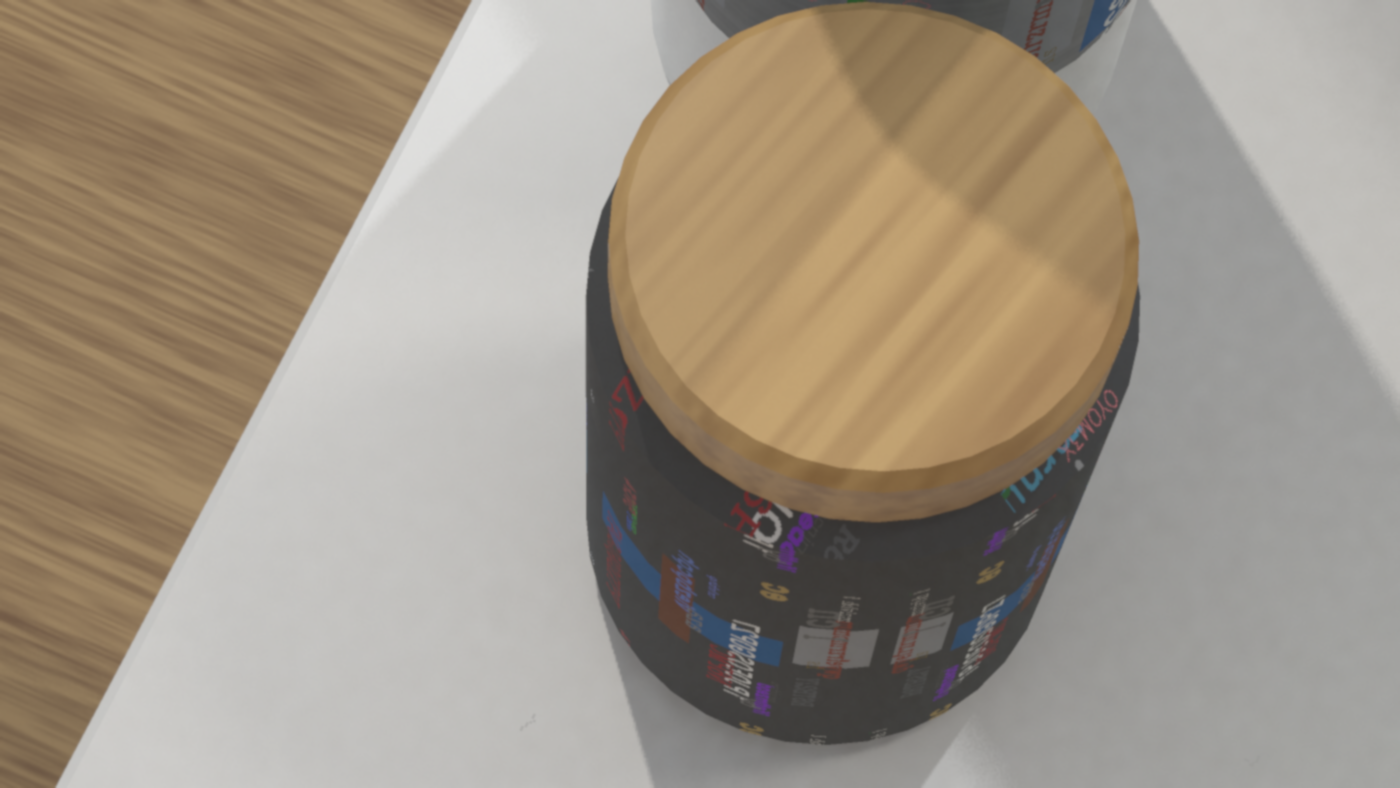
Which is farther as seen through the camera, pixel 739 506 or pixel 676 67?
pixel 676 67

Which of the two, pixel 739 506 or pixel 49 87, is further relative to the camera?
pixel 49 87

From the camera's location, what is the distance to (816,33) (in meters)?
0.429

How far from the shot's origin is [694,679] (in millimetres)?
498

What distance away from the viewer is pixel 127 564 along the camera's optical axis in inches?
49.74

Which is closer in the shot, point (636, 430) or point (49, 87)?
point (636, 430)

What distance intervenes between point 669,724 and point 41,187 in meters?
0.844

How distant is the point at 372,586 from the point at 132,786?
4.6cm

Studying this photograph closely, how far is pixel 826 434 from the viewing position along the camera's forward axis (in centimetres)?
41.1

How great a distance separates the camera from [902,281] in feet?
1.372

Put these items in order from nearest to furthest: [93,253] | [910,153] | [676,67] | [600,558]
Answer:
[910,153]
[600,558]
[676,67]
[93,253]

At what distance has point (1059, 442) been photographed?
42.3 centimetres

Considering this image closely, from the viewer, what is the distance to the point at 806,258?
1.374 feet

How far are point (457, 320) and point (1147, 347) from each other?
10.7cm

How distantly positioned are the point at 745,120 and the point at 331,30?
3.062 feet

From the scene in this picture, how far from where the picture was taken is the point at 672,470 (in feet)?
1.408

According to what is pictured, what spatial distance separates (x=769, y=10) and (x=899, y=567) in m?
0.100

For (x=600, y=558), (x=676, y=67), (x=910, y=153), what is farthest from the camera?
(x=676, y=67)

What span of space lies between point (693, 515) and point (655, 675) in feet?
0.274

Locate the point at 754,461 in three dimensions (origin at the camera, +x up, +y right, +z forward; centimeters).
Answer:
(-0.8, 0.6, 41.2)

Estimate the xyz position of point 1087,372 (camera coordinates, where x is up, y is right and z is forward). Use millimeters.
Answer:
(3, 46, 415)

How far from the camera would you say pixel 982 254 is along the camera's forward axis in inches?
16.53

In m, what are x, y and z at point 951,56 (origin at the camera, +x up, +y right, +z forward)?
(0.042, 0.031, 0.429)
